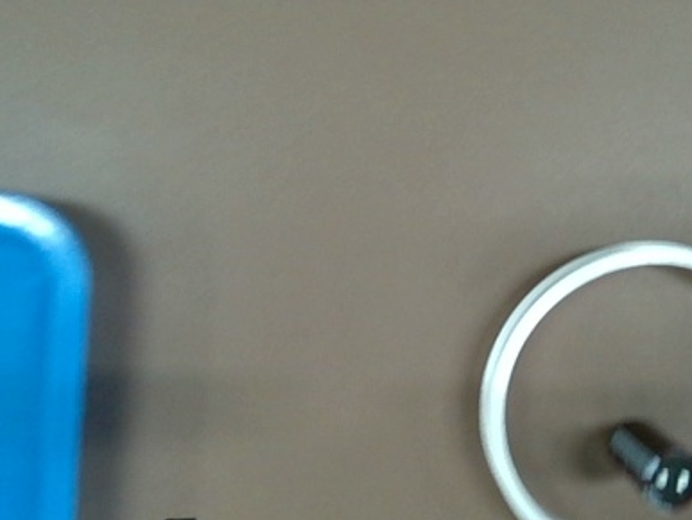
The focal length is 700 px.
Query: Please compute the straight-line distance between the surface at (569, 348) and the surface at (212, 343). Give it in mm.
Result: 177 millimetres.
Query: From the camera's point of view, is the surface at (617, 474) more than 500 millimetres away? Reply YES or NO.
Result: NO.
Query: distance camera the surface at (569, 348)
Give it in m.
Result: 0.339 metres.
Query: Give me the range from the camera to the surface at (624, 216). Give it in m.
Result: 0.334 metres.
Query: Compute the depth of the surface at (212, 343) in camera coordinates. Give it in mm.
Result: 346 millimetres.
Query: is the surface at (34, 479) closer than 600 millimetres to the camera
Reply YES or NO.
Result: YES.
